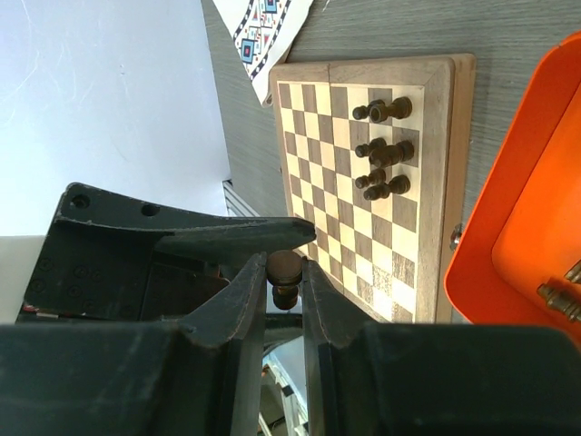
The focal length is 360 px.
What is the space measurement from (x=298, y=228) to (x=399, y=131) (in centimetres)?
17.6

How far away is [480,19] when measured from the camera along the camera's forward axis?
234mm

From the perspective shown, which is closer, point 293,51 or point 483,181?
point 483,181

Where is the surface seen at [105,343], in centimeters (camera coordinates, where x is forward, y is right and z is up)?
(3.3, -1.7, -1.2)

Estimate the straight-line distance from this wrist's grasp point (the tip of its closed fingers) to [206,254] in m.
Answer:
0.059

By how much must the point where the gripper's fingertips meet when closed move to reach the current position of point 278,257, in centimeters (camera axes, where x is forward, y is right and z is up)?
(-1.1, -0.2, 0.3)

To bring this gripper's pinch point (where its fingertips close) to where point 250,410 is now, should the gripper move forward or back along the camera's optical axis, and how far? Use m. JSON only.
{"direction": "back", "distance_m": 0.075}

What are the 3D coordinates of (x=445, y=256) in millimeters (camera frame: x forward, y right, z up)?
(304, 132, -33)

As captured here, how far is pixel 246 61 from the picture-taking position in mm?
541

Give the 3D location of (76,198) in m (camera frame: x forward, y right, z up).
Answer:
(0.175, -0.107, 0.010)

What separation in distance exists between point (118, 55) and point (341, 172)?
1.866 ft

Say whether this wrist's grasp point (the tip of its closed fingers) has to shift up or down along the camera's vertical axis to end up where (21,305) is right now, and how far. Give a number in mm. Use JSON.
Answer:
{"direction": "down", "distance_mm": 23}

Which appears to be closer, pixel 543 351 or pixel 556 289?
pixel 543 351

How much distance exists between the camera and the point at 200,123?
32.44 inches

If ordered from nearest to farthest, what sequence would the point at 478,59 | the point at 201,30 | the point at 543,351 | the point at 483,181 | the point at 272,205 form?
the point at 543,351, the point at 478,59, the point at 483,181, the point at 272,205, the point at 201,30

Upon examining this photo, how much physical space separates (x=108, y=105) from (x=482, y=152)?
71.4 cm

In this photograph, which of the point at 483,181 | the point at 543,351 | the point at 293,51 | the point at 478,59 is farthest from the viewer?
the point at 293,51

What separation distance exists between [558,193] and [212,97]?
735mm

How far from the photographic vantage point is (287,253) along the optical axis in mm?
140

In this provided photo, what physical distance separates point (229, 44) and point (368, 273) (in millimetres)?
466

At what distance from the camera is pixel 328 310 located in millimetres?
86

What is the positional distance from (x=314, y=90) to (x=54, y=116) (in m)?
0.574

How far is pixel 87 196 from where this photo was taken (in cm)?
17.4

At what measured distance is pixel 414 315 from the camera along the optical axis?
1.163 ft

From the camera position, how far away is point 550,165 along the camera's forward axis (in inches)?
8.70

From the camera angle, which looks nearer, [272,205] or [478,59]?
[478,59]

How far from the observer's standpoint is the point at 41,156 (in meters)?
0.701
